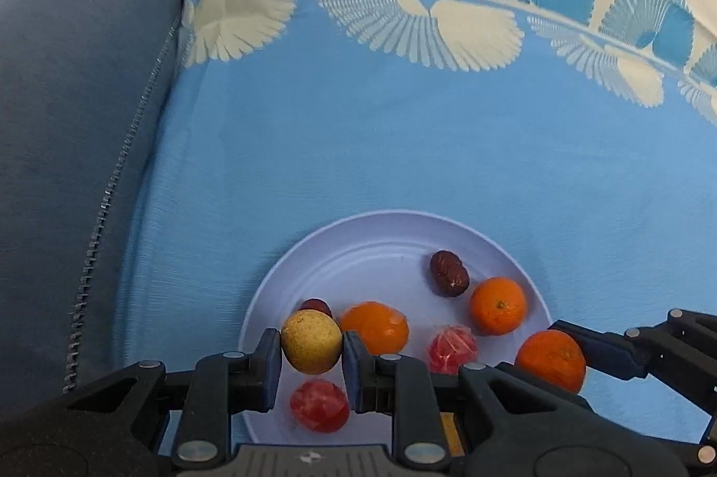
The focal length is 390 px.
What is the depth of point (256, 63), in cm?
37.6
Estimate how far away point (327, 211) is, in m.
0.286
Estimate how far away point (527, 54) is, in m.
0.398
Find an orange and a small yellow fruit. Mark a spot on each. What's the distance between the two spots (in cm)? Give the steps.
Orange: at (380, 326), depth ≈ 21.2 cm
Small yellow fruit: at (311, 335), depth ≈ 14.3 cm
Gap in the image plane ≈ 4.0 cm
Depth gap = 21.2 - 14.3 = 6.9 cm
Total distance = √(gap in the image plane² + depth gap²) = √(4.0² + 6.9²) = 8.0 cm
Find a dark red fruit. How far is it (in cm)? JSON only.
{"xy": [319, 408], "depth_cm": 19.5}
